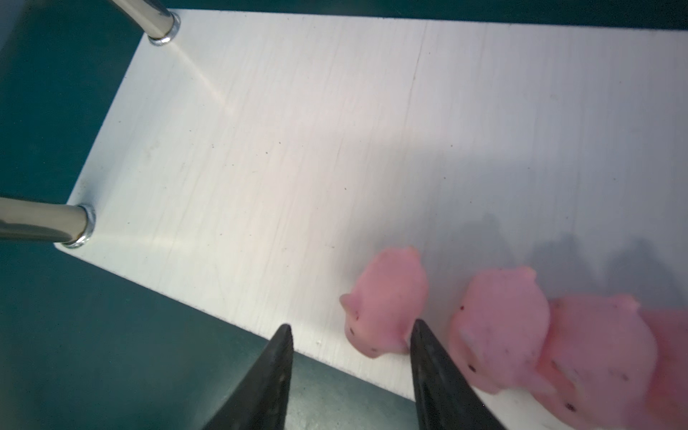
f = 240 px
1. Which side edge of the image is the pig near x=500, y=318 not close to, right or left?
left
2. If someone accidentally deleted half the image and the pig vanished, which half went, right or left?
right
